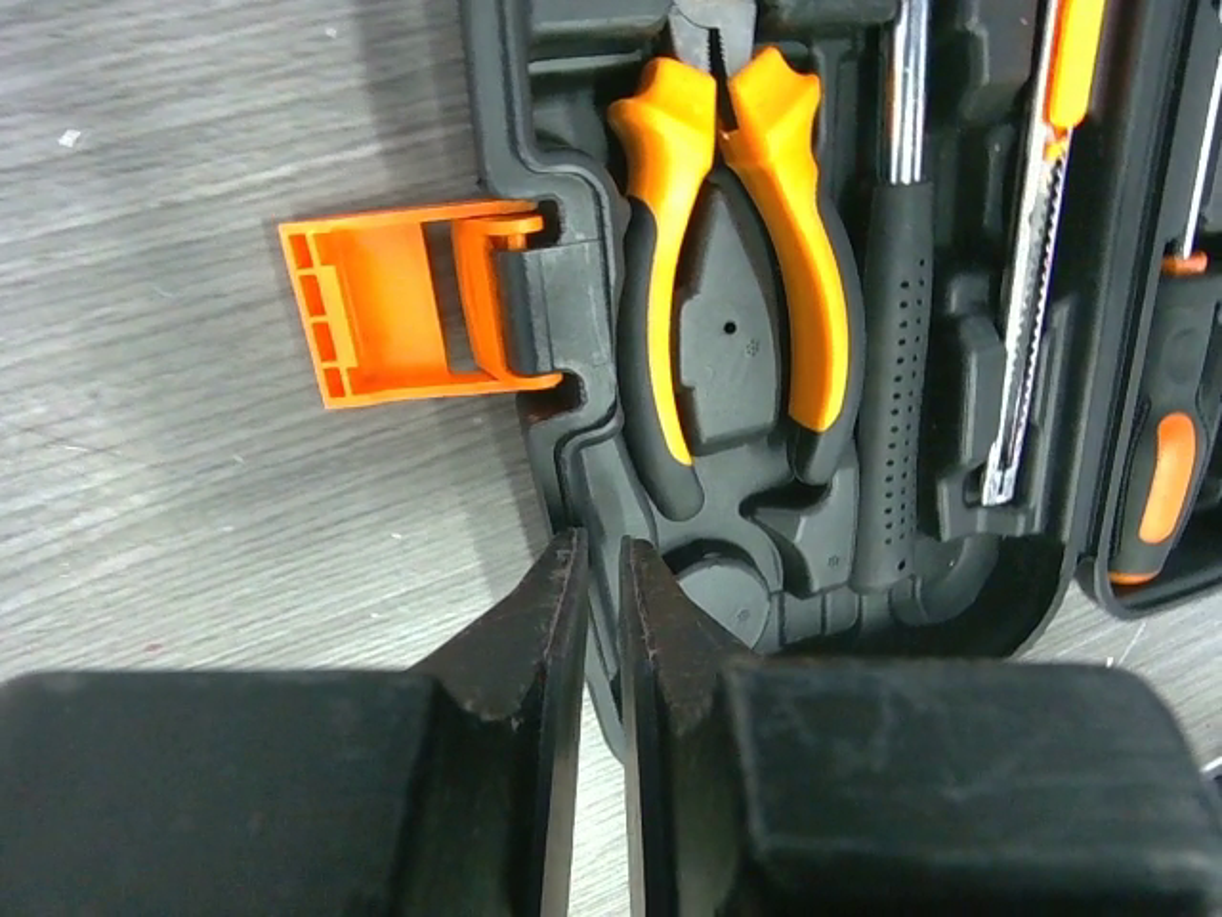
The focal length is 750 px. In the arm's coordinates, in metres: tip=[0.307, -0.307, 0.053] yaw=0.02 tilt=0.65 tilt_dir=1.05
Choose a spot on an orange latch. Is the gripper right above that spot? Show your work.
Orange latch: pixel (358, 268)
Going straight down, the gripper lands at: (588, 533)
Error right in the picture ≈ -0.040 m
Error up in the picture ≈ 0.053 m
Picture right, in the arm's axes = (cos(yaw), sin(yaw)) = (cos(0.02), sin(0.02)) = (1.000, 0.020)
Picture up, in the arm's axes = (-sin(yaw), cos(yaw)) = (-0.020, 1.000)
Move = error right × picture right + error up × picture up = -0.040 × (1.000, 0.020) + 0.053 × (-0.020, 1.000) = (-0.041, 0.052) m
New position = tip + move = (0.307, -0.307) + (-0.041, 0.052) = (0.266, -0.255) m
Length of the move = √((-0.041)² + 0.052²) = 0.066 m
Lined up (within 0.02 m)? 0.066 ≥ 0.02, so no
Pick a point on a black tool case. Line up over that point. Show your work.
Black tool case: pixel (760, 554)
Going straight down, the gripper lands at: (588, 533)
Error right in the picture ≈ 0.052 m
Error up in the picture ≈ -0.020 m
Picture right, in the arm's axes = (cos(yaw), sin(yaw)) = (cos(0.02), sin(0.02)) = (1.000, 0.020)
Picture up, in the arm's axes = (-sin(yaw), cos(yaw)) = (-0.020, 1.000)
Move = error right × picture right + error up × picture up = 0.052 × (1.000, 0.020) + (-0.020) × (-0.020, 1.000) = (0.052, -0.019) m
New position = tip + move = (0.307, -0.307) + (0.052, -0.019) = (0.359, -0.326) m
Length of the move = √(0.052² + (-0.019)²) = 0.055 m
Already lined up (within 0.02 m)? 0.055 ≥ 0.02, so no
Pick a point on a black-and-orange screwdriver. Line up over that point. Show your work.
Black-and-orange screwdriver: pixel (1177, 409)
Going straight down, the gripper lands at: (588, 533)
Error right in the picture ≈ 0.167 m
Error up in the picture ≈ 0.014 m
Picture right, in the arm's axes = (cos(yaw), sin(yaw)) = (cos(0.02), sin(0.02)) = (1.000, 0.020)
Picture up, in the arm's axes = (-sin(yaw), cos(yaw)) = (-0.020, 1.000)
Move = error right × picture right + error up × picture up = 0.167 × (1.000, 0.020) + 0.014 × (-0.020, 1.000) = (0.167, 0.017) m
New position = tip + move = (0.307, -0.307) + (0.167, 0.017) = (0.474, -0.290) m
Length of the move = √(0.167² + 0.017²) = 0.168 m
Already lined up (within 0.02 m)? 0.168 ≥ 0.02, so no
